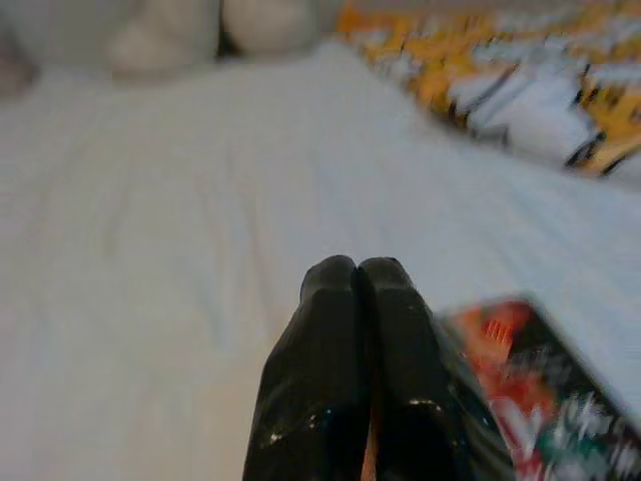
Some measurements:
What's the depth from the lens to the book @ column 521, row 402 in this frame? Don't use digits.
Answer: Nineteen centimetres
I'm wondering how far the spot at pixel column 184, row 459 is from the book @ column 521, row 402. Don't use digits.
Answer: Seventeen centimetres
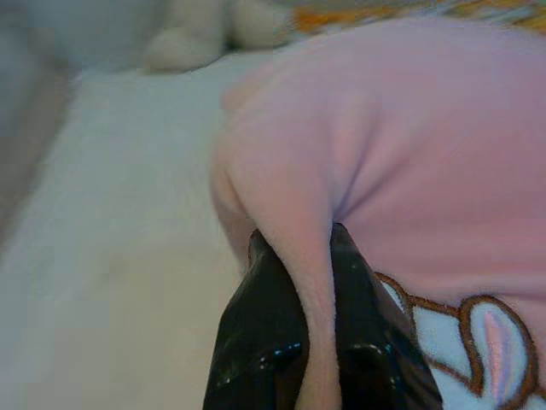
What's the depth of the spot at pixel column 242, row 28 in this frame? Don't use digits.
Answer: Ninety-six centimetres
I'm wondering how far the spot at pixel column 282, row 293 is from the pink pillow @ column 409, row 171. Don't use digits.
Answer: Seven centimetres
